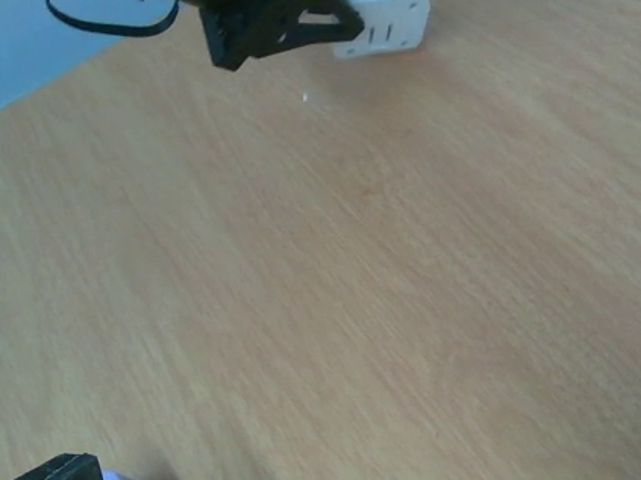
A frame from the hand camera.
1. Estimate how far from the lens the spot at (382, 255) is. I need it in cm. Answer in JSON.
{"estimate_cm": 35.3}
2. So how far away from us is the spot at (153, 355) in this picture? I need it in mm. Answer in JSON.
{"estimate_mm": 355}
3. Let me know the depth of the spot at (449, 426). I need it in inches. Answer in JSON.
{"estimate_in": 11.2}
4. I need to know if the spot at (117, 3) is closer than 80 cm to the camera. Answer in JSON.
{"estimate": true}
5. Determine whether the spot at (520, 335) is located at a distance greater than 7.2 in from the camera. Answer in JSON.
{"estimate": true}
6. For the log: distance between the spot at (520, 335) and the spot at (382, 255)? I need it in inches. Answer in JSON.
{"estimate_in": 3.7}
